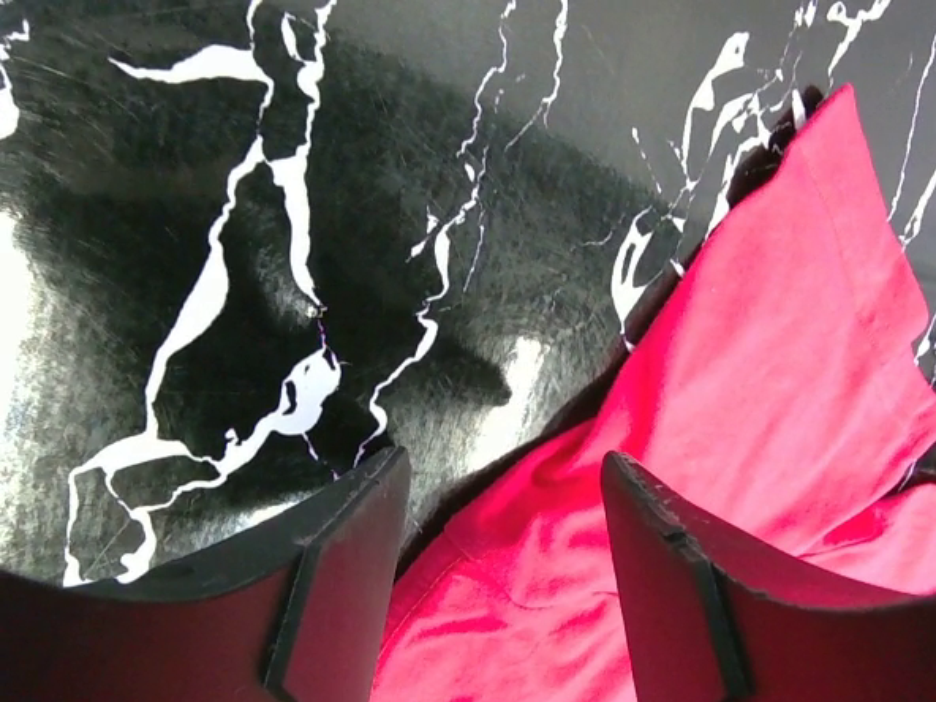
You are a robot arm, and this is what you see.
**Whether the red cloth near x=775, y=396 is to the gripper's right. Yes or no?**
Yes

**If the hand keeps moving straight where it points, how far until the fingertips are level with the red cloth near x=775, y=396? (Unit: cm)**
5.1

